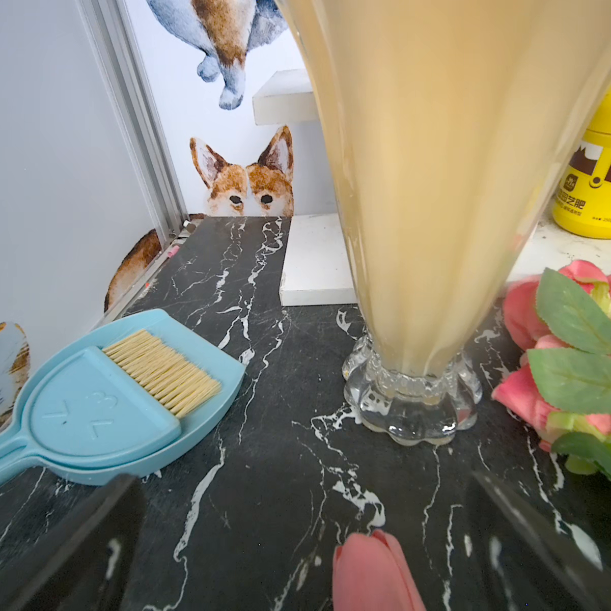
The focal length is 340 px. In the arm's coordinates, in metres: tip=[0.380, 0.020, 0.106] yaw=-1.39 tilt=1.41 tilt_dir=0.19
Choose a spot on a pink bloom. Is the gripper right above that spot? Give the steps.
Pink bloom: pixel (373, 584)
Spot straight below the gripper: (323, 607)
Error right in the picture ≈ 0.020 m
Error up in the picture ≈ -0.001 m
Picture right, in the arm's axes = (cos(yaw), sin(yaw)) = (cos(-1.39), sin(-1.39)) = (0.180, -0.984)
Picture up, in the arm's axes = (-sin(yaw), cos(yaw)) = (0.984, 0.180)
Move = error right × picture right + error up × picture up = 0.020 × (0.180, -0.984) + (-0.001) × (0.984, 0.180) = (0.003, -0.020) m
New position = tip + move = (0.380, 0.020) + (0.003, -0.020) = (0.383, 0.000) m
Length of the move = √(0.003² + (-0.020)²) = 0.02022 m
Lined up (within 0.02 m)? 0.02022 ≥ 0.02, so no
